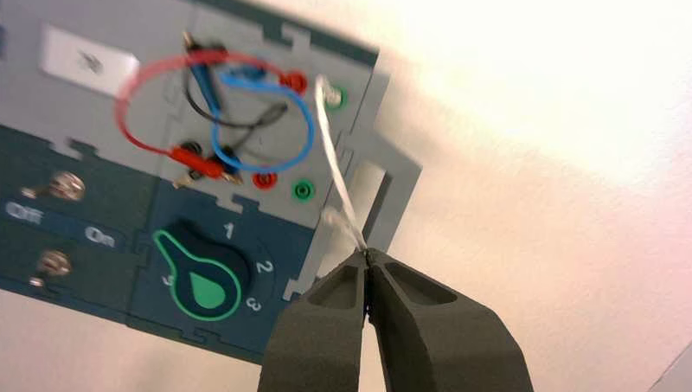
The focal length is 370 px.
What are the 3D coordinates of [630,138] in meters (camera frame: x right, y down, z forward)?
(0.227, -0.046, 0.294)

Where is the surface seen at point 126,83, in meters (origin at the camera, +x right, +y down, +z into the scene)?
(-0.123, -0.063, 0.204)

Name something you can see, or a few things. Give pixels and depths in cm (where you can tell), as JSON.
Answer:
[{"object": "thin white wire", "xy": [334, 163]}, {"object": "green-marked knob", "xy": [202, 280], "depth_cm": 21.5}]

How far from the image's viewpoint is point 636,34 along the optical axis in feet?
0.90

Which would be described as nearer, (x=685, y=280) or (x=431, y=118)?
(x=431, y=118)

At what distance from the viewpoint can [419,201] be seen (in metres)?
0.31

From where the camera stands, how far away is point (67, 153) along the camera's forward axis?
21.4 cm

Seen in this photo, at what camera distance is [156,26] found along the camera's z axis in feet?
0.65

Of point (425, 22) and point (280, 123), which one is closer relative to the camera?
point (280, 123)

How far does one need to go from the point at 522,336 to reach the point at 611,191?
5.97 inches

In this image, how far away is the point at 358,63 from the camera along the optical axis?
0.20 metres

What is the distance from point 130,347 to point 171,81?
279mm

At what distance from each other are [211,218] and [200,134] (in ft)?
0.17

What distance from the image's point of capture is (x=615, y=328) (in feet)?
1.13

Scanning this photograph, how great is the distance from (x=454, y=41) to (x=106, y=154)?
9.73 inches

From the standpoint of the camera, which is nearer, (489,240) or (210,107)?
(210,107)

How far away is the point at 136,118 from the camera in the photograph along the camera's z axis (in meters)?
0.21

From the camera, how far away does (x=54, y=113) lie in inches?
8.19
